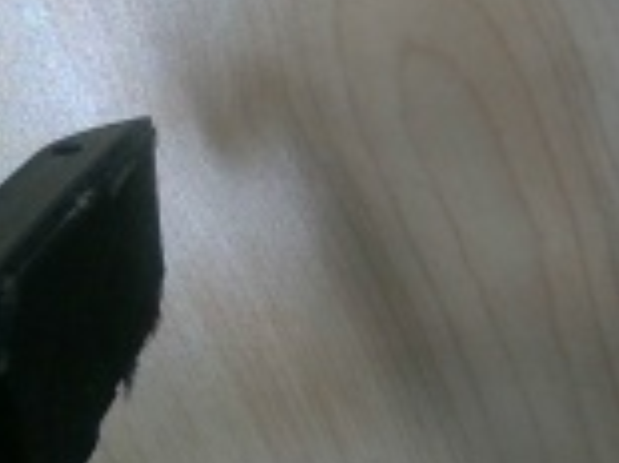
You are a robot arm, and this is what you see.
[request] Find the distance between the spot at (89, 101) and the spot at (113, 321). (in meters) Return JSON.
[reply] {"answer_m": 0.05}
[request] Could you work out the distance between the spot at (237, 333) and the spot at (37, 1), in meters? Return JSON.
[reply] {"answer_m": 0.06}
[request] Is the spot at (209, 9) less than 0.2m out from the lens? Return JSON.
[reply] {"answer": true}
